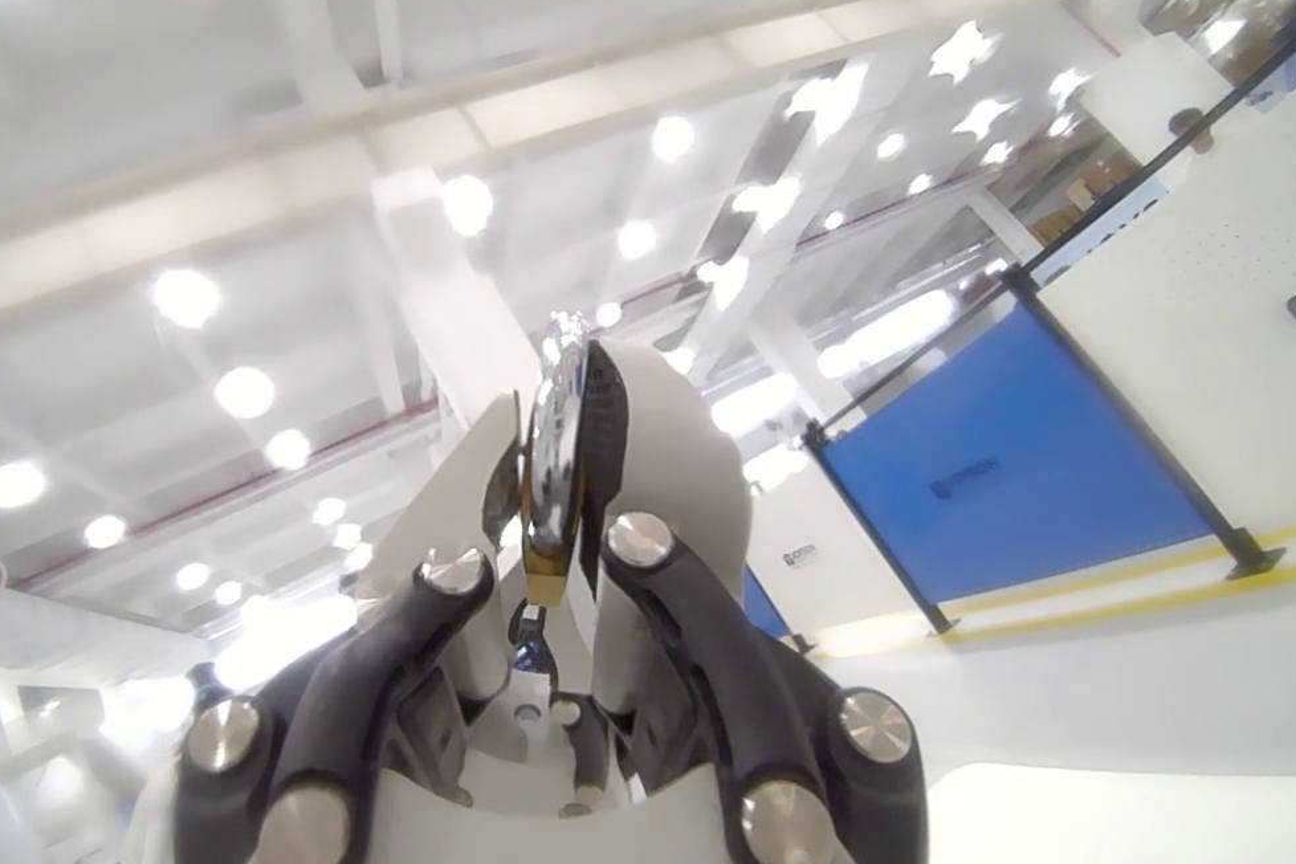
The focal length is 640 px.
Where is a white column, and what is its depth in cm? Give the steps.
Location: (467, 334)
Opposite edges: (405, 318), (488, 279)
Size in pixels = √((488 − 405)² + (318 − 279)²) = 92 px
True size ≈ 47.8 cm
Distance = focal length × true size ÷ size in pixels = 640 × 47.8 ÷ 92 = 332.5 cm
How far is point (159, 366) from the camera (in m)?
4.30
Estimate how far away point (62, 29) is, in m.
2.75
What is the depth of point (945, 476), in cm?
282.1
